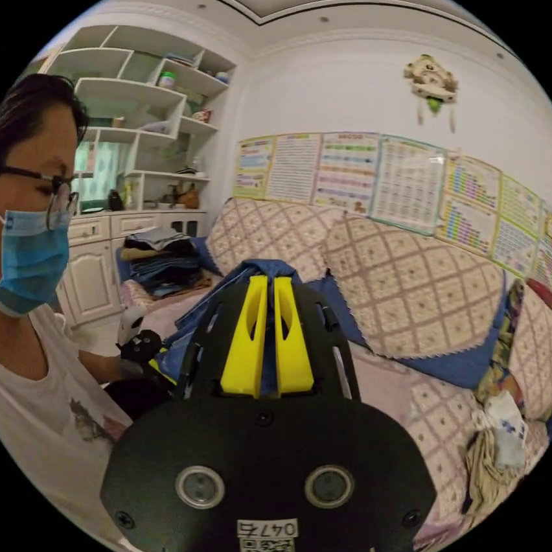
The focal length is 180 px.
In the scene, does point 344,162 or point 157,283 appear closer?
point 157,283

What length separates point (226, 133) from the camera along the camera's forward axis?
1851 millimetres

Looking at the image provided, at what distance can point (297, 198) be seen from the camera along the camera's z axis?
164.9cm

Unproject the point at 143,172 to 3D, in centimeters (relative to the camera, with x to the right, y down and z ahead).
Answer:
(-129.5, -101.1, 132.4)

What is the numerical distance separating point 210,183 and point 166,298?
159.4 centimetres

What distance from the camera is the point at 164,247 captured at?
1025 millimetres

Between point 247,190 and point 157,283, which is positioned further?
point 247,190

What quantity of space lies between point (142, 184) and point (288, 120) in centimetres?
165.1

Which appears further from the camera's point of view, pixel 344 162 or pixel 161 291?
pixel 344 162

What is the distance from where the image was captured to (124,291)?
1176mm

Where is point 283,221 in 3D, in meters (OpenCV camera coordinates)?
(0.053, -0.393, 1.286)

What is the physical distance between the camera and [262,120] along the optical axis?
1675mm

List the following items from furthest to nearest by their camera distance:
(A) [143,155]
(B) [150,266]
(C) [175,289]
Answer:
(A) [143,155] > (C) [175,289] > (B) [150,266]

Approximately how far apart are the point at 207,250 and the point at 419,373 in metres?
1.872

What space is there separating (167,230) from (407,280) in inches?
61.98

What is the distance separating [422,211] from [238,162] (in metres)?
2.039

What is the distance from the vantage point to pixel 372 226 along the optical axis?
3.350ft

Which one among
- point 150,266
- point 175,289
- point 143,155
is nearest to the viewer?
point 150,266

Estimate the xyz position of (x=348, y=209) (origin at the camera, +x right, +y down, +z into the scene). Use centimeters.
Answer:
(61.2, -55.9, 140.1)

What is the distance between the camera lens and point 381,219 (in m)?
1.265

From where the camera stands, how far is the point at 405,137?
97.1 cm

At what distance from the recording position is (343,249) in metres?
1.083

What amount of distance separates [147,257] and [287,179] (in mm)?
1431
